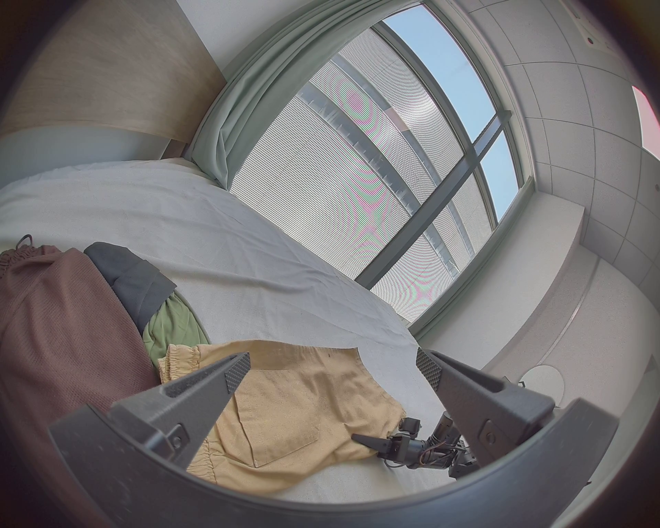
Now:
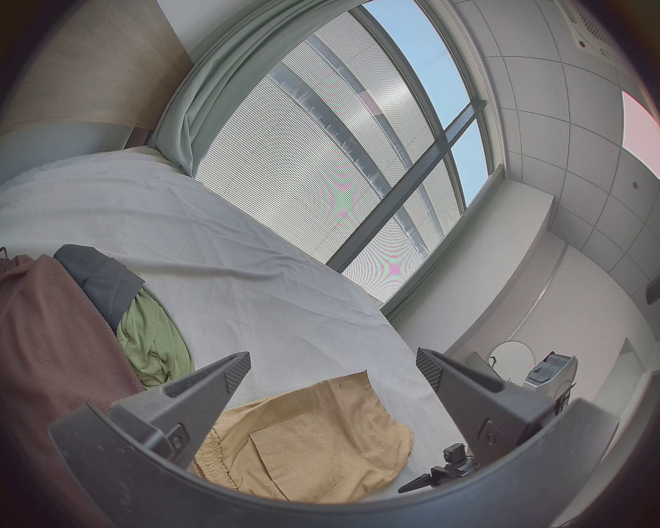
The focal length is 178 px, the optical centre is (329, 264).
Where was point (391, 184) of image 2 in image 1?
[420, 200]
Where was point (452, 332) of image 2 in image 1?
[482, 355]
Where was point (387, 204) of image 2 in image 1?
[416, 221]
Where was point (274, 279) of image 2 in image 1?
[304, 293]
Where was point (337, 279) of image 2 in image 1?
[365, 295]
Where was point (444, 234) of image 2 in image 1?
[475, 252]
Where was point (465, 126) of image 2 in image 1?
[493, 138]
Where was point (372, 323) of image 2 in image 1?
[401, 343]
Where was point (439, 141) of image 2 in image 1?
[468, 155]
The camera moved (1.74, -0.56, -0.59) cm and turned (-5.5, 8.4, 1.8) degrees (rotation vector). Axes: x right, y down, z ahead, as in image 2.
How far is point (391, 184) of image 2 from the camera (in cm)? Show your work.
Same point in image 1: (420, 200)
Lens distortion: too large to triangulate
Estimated depth ≈ 147.7 cm
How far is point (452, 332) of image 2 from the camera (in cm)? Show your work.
Same point in image 1: (482, 355)
Lens distortion: too large to triangulate
Estimated depth ≈ 165.0 cm
